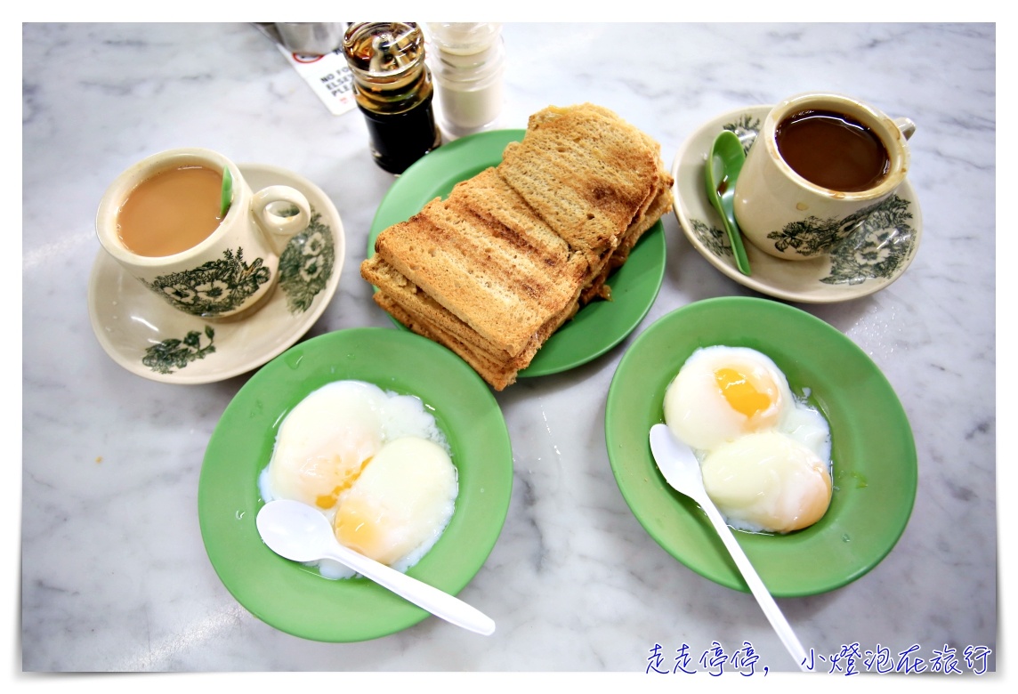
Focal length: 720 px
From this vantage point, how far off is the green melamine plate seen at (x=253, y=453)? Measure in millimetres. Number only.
372
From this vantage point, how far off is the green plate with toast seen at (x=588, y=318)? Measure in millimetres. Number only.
402
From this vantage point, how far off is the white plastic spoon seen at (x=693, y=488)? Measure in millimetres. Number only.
363
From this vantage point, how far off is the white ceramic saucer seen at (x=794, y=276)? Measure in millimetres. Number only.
416
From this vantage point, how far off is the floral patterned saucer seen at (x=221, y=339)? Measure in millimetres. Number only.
408
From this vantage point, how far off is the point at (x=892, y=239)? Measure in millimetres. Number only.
416
